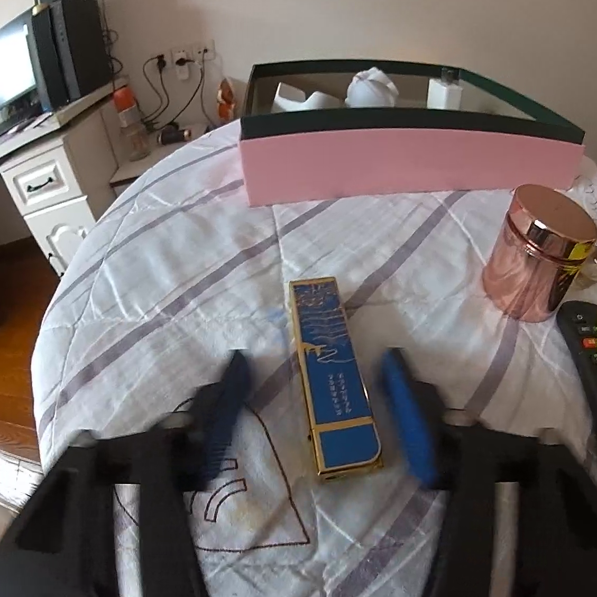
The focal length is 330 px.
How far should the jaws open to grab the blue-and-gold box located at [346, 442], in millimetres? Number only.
19
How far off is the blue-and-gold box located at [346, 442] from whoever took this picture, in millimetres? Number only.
87
